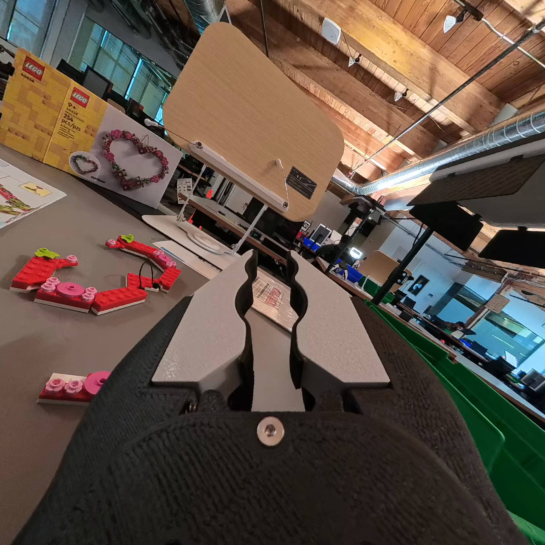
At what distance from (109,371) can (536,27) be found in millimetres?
2926

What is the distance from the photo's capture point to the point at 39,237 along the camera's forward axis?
0.739 feet

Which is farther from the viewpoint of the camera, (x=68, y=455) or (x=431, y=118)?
(x=431, y=118)

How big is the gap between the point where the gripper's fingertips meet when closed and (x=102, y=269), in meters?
0.196

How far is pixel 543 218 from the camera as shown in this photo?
409mm

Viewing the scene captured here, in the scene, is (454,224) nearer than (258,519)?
No

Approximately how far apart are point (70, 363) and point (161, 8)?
7.650m

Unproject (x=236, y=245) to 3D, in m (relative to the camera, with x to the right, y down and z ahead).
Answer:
(-0.086, -0.064, 0.536)

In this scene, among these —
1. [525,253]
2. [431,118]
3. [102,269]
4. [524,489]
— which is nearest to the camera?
[102,269]

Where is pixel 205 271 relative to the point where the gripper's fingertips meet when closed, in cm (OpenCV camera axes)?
(-11.2, 1.1, 23.1)

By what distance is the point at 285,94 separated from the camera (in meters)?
0.457

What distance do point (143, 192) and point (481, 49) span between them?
3767mm

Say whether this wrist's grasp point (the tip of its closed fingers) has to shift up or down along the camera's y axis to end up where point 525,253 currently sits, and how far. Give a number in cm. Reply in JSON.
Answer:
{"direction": "up", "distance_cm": 2.4}

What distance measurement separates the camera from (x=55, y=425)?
0.377 feet

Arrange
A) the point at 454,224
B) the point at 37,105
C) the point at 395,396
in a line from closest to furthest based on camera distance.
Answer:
the point at 395,396
the point at 37,105
the point at 454,224

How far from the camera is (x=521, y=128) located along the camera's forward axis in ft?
6.575

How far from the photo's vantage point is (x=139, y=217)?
0.423 meters

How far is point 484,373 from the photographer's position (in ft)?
7.591

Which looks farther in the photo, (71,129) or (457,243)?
(457,243)

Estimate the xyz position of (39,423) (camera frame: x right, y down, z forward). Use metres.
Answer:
(-0.114, 0.074, 0.112)

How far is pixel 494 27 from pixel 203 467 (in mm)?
3773

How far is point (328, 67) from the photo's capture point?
380.5cm

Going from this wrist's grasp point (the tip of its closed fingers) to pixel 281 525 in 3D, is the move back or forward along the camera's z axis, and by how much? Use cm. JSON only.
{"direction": "back", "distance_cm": 11.5}

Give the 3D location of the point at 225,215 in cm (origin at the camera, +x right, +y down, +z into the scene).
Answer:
(-41.8, -51.4, 204.5)

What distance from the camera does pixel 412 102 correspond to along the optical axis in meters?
3.546

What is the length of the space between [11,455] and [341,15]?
408.3cm

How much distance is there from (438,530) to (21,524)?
14.0cm
